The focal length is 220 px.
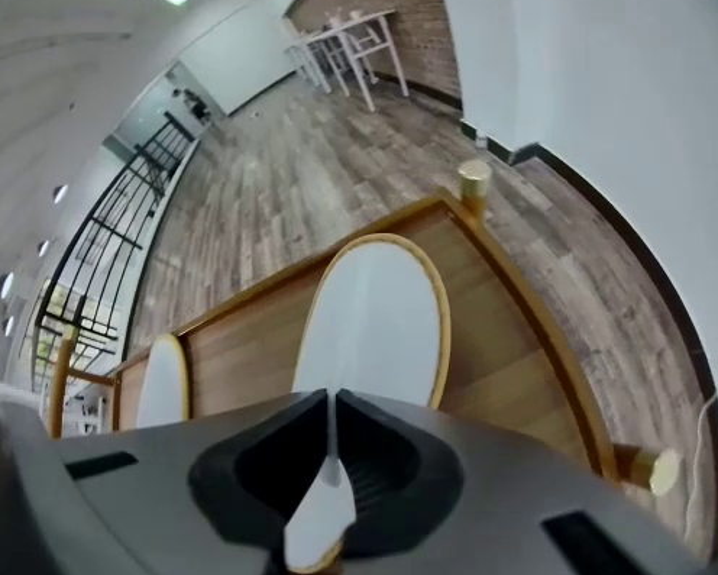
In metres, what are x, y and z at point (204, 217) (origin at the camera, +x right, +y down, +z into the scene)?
(-1.585, -0.730, 1.890)

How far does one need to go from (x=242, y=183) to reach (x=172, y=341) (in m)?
2.20

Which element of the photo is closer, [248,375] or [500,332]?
[500,332]

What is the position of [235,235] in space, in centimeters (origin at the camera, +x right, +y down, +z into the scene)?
(-95.1, -40.7, 151.0)

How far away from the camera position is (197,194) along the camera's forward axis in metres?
2.34

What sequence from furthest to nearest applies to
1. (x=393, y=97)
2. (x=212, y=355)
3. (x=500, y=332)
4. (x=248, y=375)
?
(x=393, y=97) → (x=212, y=355) → (x=248, y=375) → (x=500, y=332)

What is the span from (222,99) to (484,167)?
6.46 m

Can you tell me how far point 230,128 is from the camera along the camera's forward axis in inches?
133.91

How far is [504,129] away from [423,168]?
473 millimetres

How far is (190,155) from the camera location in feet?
12.33

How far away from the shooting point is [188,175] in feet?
9.93

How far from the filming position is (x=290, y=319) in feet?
0.66

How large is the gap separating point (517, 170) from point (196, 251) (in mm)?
2435

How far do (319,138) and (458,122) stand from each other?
1.16 m

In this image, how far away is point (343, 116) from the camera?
1.76 m

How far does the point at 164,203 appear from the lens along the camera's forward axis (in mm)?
2740

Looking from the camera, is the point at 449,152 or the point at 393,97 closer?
the point at 449,152

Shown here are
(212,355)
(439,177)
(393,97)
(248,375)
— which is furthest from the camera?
(393,97)

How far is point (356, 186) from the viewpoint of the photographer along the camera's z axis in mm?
1253

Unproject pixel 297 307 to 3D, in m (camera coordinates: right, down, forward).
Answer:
(-0.059, 0.020, 0.205)

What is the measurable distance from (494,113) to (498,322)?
1274mm

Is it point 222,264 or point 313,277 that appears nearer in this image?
point 313,277

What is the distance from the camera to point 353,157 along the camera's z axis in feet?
4.59
